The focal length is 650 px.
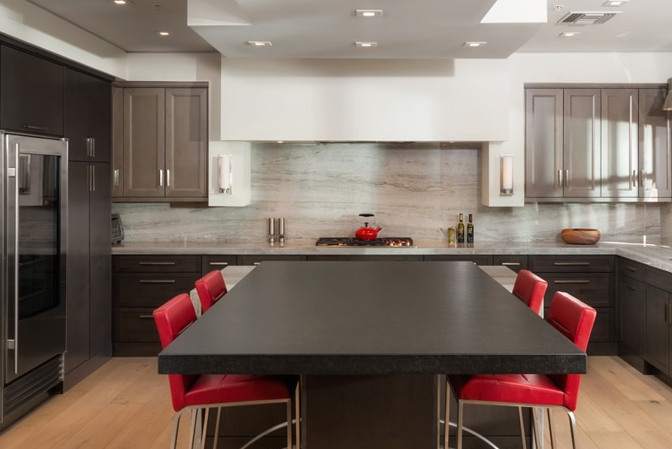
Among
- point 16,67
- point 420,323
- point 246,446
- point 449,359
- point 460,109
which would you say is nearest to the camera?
point 449,359

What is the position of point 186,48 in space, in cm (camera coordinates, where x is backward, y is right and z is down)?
(-592, -133, -158)

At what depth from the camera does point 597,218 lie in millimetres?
6208

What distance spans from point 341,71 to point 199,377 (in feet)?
11.9

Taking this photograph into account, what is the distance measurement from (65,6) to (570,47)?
161 inches

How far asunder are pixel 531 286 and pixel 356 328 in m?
1.31

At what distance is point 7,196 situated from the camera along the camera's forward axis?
13.2 feet

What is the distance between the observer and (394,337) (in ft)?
6.41

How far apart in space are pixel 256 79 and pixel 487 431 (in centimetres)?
353

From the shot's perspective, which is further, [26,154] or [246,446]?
[26,154]

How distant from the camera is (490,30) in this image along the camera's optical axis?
4060 mm

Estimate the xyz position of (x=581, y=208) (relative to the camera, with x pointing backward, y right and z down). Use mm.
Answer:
(-6192, 2384, -152)

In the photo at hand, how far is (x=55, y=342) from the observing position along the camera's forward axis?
467 centimetres

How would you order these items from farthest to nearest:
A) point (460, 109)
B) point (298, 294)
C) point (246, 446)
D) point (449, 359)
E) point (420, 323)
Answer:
point (460, 109), point (246, 446), point (298, 294), point (420, 323), point (449, 359)

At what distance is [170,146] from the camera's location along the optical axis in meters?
5.97

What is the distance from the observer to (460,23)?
394 cm

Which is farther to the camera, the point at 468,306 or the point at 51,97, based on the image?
the point at 51,97

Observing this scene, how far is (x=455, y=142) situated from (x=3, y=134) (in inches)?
141

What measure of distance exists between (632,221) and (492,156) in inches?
63.9

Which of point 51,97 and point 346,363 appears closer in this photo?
point 346,363

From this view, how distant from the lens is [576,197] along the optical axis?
5.83m

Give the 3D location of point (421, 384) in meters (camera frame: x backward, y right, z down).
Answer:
(-2.11, 0.28, 0.52)

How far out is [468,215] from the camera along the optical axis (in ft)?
20.4
